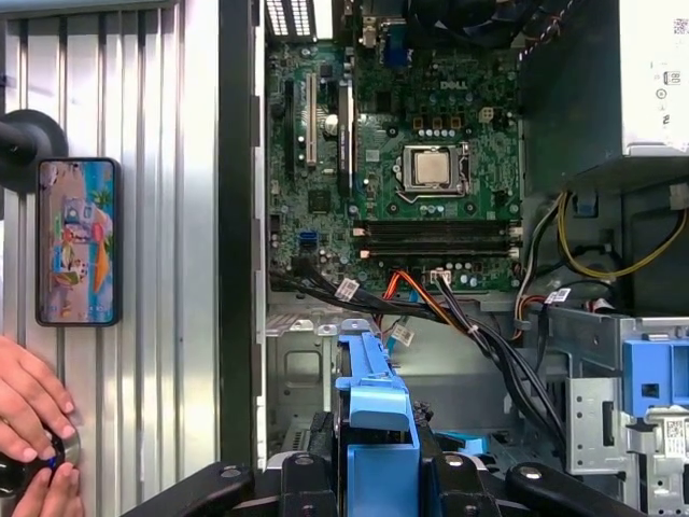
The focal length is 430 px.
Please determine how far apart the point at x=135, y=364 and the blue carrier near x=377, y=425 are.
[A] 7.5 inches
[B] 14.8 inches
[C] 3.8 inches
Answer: B
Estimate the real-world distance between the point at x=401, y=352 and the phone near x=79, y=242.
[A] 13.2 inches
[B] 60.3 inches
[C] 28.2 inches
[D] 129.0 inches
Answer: A
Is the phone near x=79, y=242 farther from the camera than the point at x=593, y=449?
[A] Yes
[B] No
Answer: A
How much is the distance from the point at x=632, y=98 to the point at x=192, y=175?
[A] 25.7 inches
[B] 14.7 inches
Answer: B
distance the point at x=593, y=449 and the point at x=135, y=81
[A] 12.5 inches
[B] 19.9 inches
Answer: B
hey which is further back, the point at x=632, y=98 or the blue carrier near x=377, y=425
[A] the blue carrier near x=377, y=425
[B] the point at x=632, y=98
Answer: B
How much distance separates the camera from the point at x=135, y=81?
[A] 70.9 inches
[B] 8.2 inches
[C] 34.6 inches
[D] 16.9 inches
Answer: D
